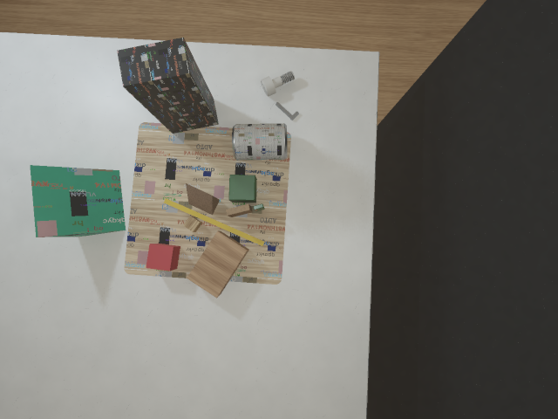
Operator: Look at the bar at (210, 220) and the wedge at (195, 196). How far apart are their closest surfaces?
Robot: 0.7 centimetres
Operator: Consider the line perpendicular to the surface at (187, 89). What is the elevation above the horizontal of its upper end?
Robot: 0 degrees
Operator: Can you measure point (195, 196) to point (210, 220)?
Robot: 6.6 centimetres
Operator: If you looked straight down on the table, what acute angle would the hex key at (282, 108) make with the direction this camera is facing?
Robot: 43 degrees
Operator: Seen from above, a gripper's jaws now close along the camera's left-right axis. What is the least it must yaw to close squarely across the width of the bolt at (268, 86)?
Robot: 68 degrees
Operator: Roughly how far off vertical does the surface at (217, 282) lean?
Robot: 90 degrees
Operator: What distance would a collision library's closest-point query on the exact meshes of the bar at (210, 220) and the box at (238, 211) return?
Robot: 1.9 centimetres
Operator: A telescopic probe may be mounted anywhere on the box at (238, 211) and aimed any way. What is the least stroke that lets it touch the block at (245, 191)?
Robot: 0.8 centimetres
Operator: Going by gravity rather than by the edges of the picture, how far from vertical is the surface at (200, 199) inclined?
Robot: 24 degrees
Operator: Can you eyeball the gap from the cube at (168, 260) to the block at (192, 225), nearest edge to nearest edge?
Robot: 4.3 centimetres
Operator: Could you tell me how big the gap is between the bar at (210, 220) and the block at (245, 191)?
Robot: 4.9 centimetres
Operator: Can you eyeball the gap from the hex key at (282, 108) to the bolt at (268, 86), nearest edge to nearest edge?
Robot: 1.8 centimetres
